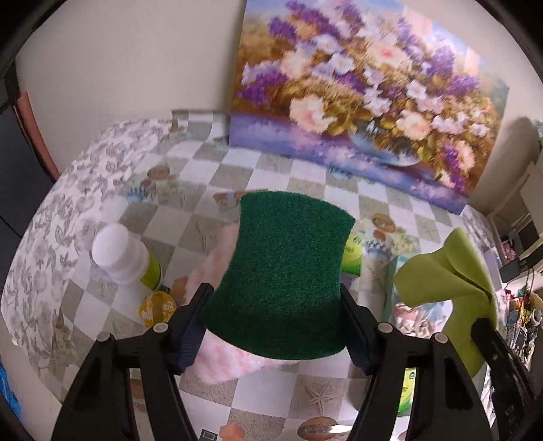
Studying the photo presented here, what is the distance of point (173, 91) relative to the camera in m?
0.411

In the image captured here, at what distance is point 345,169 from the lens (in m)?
0.388

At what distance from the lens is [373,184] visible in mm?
385

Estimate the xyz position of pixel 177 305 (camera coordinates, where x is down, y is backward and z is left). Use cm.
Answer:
(9.3, -23.9, 12.0)

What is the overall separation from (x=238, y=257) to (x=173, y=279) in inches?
7.58

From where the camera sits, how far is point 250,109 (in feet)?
1.137

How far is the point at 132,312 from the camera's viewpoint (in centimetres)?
22.2

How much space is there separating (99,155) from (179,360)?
586mm

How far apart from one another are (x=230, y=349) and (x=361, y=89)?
1.361 ft

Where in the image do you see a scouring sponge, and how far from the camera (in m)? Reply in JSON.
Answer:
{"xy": [285, 275], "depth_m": 0.102}

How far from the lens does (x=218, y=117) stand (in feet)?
1.349

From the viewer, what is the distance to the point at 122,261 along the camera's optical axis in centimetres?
16.5

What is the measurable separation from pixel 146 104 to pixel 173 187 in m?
0.366

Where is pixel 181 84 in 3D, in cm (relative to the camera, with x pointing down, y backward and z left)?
(-38.0, -39.5, 22.9)

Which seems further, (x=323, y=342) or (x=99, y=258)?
(x=99, y=258)

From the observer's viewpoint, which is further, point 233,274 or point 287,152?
point 287,152

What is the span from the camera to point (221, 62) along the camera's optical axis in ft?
1.137
